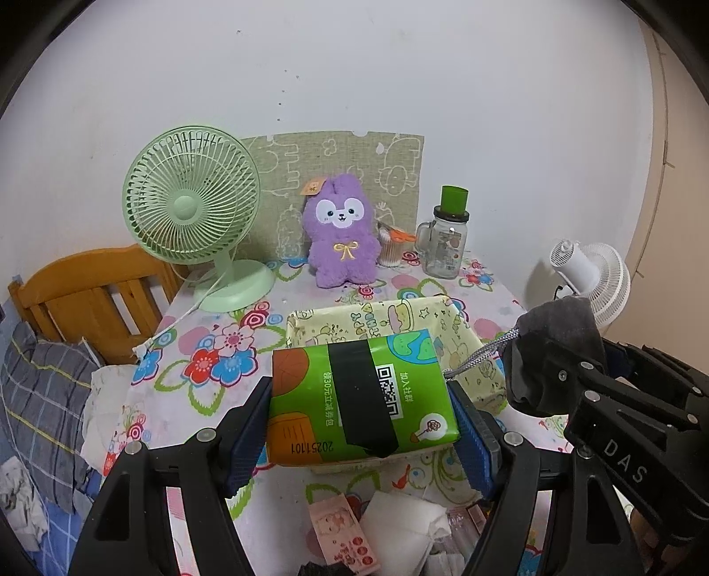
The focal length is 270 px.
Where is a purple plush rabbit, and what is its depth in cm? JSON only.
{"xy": [338, 216], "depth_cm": 47.9}
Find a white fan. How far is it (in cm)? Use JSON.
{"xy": [589, 274], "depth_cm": 55.1}
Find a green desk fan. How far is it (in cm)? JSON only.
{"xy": [193, 187], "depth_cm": 28.4}
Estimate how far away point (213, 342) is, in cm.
39.0
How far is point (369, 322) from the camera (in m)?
0.319
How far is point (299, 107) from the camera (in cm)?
41.7
